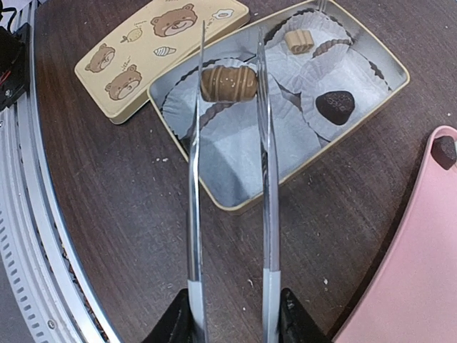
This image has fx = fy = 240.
[INFO] TCP lateral offset to the lid seen at 116,71 (mm; count right as positive): -123
[INFO] lateral gap from the fingertips to the pink tray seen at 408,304 (mm; use signs: + is right): +158
[INFO] the dark chocolate seen at 335,105 depth (mm): 184
[INFO] gripper aim correction toward the dark chocolate seen at 335,105 (mm; count right and up as positive): [+84, +62]
